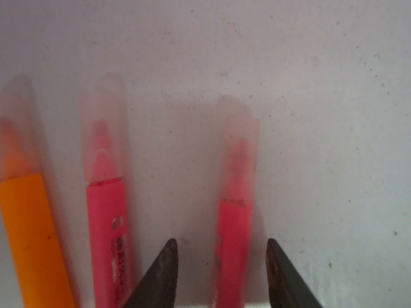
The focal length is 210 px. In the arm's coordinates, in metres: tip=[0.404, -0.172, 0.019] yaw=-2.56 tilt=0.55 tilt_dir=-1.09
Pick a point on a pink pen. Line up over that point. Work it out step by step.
Pink pen: pixel (233, 242)
Spot straight below the gripper: (220, 252)
Offset right in the picture ≈ 0.006 m
Offset up in the picture ≈ 0.005 m
Picture right, in the arm's axes = (cos(yaw), sin(yaw)) = (cos(-2.56), sin(-2.56)) = (-0.836, -0.549)
Picture up, in the arm's axes = (-sin(yaw), cos(yaw)) = (0.549, -0.836)
Move = offset right · picture right + offset up · picture up = 0.006 · (-0.836, -0.549) + 0.005 · (0.549, -0.836) = (-0.002, -0.007) m
Target = tip + move = (0.404, -0.172) + (-0.002, -0.007) = (0.402, -0.179) m
Distance to move = √((-0.002)² + (-0.007)²) = 0.007 m
Lined up before the move (within 0.02 m)? 0.007 < 0.02, so yes
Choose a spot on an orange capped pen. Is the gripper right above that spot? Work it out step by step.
Orange capped pen: pixel (30, 242)
Spot straight below the gripper: (220, 252)
Offset right in the picture ≈ -0.082 m
Offset up in the picture ≈ 0.007 m
Picture right, in the arm's axes = (cos(yaw), sin(yaw)) = (cos(-2.56), sin(-2.56)) = (-0.836, -0.549)
Picture up, in the arm's axes = (-sin(yaw), cos(yaw)) = (0.549, -0.836)
Move = offset right · picture right + offset up · picture up = -0.082 · (-0.836, -0.549) + 0.007 · (0.549, -0.836) = (0.072, 0.039) m
Target = tip + move = (0.404, -0.172) + (0.072, 0.039) = (0.476, -0.133) m
Distance to move = √(0.072² + 0.039²) = 0.082 m
Lined up (within 0.02 m)? 0.082 ≥ 0.02, so no
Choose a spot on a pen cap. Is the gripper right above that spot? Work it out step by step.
Pen cap: pixel (239, 144)
Spot straight below the gripper: (220, 252)
Offset right in the picture ≈ 0.009 m
Offset up in the picture ≈ 0.045 m
Picture right, in the arm's axes = (cos(yaw), sin(yaw)) = (cos(-2.56), sin(-2.56)) = (-0.836, -0.549)
Picture up, in the arm's axes = (-sin(yaw), cos(yaw)) = (0.549, -0.836)
Move = offset right · picture right + offset up · picture up = 0.009 · (-0.836, -0.549) + 0.045 · (0.549, -0.836) = (0.017, -0.043) m
Target = tip + move = (0.404, -0.172) + (0.017, -0.043) = (0.421, -0.215) m
Distance to move = √(0.017² + (-0.043)²) = 0.046 m
Lined up (within 0.02 m)? 0.046 ≥ 0.02, so no
